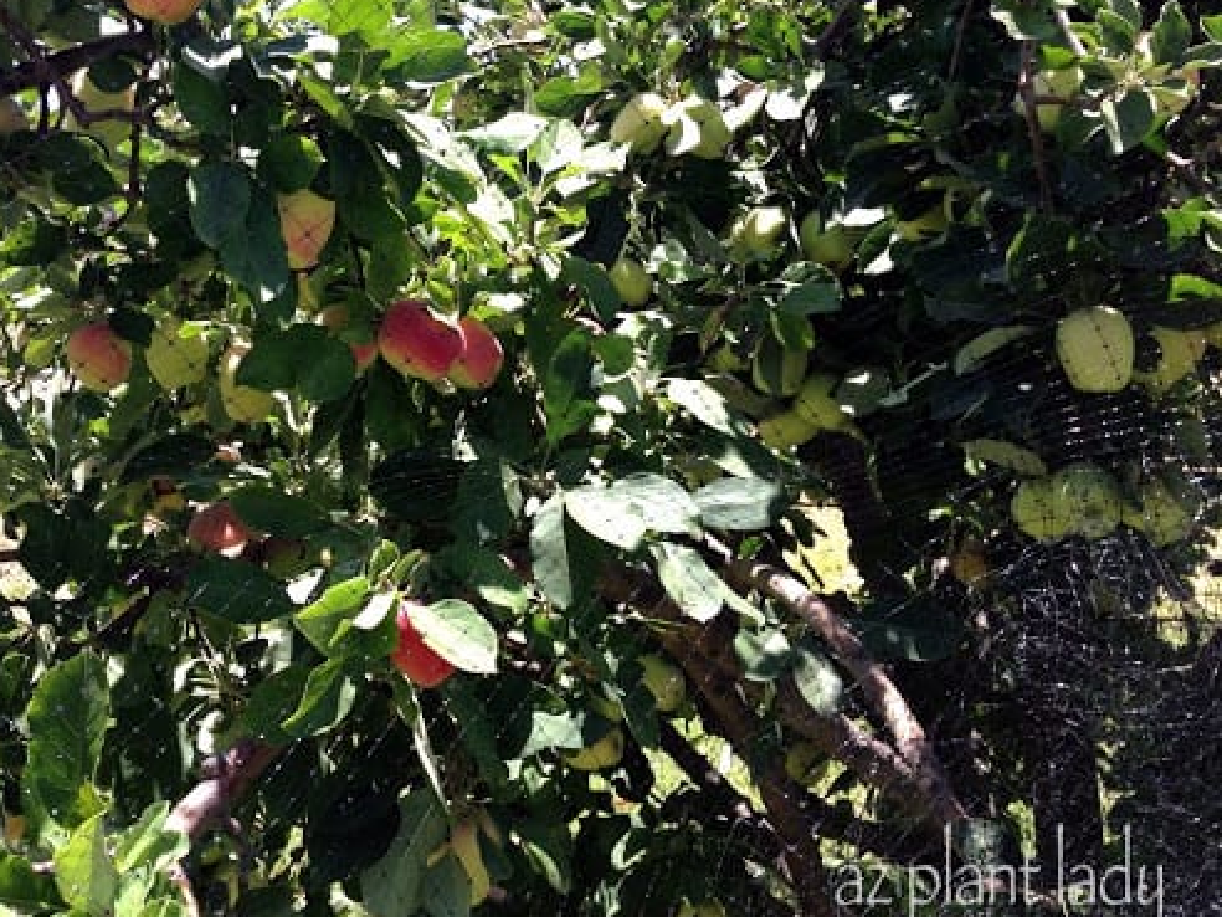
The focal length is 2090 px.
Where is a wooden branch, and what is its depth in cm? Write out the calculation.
Location: (863, 677)
Edges: (756, 562), (964, 816)
Span in pixels = √((964 − 756)² + (816 − 562)²) = 328 px
Physical span ≈ 21.0 cm
Depth = focal length × physical span ÷ span in pixels = 2090 × 21.0 ÷ 328 = 133.8 cm
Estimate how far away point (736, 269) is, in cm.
140.6
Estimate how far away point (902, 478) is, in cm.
152.4
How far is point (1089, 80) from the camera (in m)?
1.271
